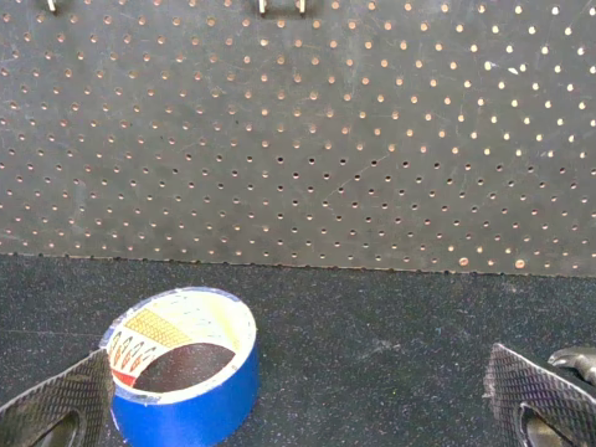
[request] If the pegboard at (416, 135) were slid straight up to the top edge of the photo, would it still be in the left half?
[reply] no
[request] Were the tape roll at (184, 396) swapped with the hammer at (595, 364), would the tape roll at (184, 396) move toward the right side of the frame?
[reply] yes
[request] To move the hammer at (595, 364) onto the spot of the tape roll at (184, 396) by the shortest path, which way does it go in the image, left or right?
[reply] left
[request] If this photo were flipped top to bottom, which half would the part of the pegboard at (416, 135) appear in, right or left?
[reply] right
